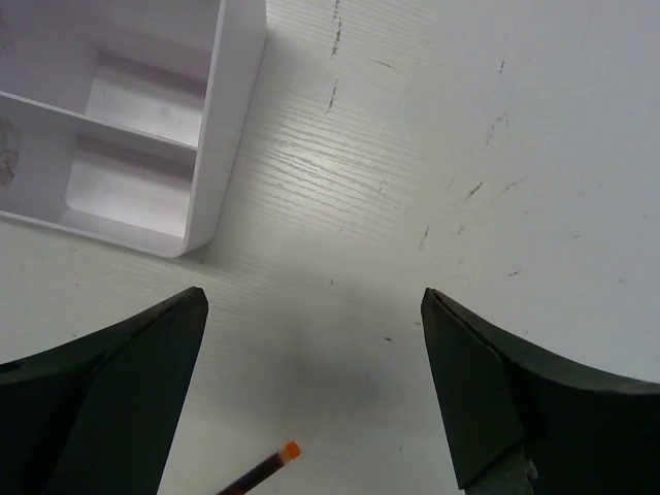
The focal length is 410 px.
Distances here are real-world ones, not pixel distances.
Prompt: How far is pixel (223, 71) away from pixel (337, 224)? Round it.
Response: 5 inches.

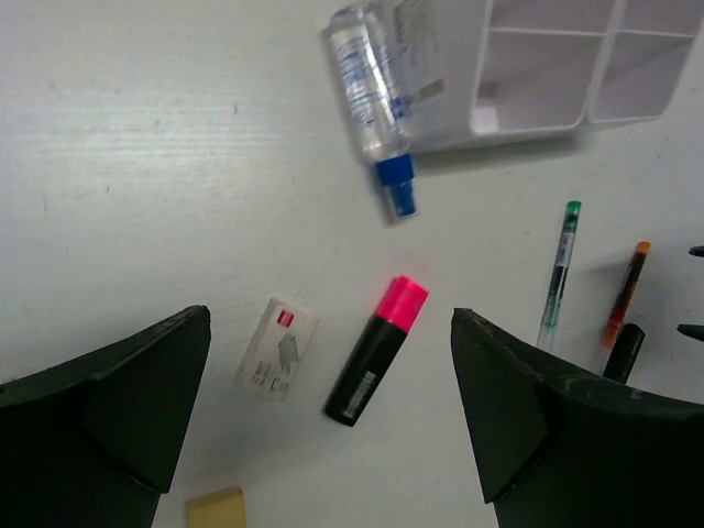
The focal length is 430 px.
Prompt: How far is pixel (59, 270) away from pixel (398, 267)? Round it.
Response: 8 inches.

